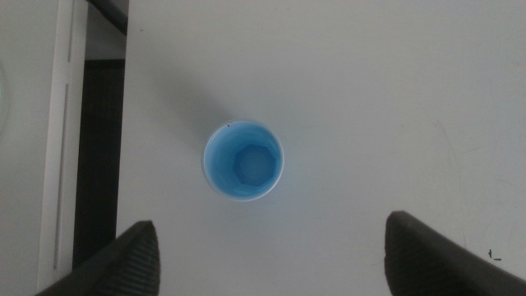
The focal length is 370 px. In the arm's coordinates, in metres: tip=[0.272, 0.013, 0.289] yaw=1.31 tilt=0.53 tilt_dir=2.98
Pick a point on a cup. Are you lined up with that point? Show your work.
Cup: pixel (243, 150)
Where the gripper would land: (286, 220)
Gap right in the picture ≈ -0.042 m
Gap up in the picture ≈ 0.073 m
Picture right, in the arm's axes = (cos(yaw), sin(yaw)) = (cos(1.31), sin(1.31)) = (0.258, 0.966)
Picture up, in the arm's axes = (-sin(yaw), cos(yaw)) = (-0.966, 0.258)
Move = gap right × picture right + gap up × picture up = -0.042 × (0.258, 0.966) + 0.073 × (-0.966, 0.258) = (-0.081, -0.022) m
Target = tip + move = (0.272, 0.013) + (-0.081, -0.022) = (0.191, -0.009) m
Distance to move = √((-0.081)² + (-0.022)²) = 0.084 m
Lined up (within 0.02 m)? 0.084 ≥ 0.02, so no
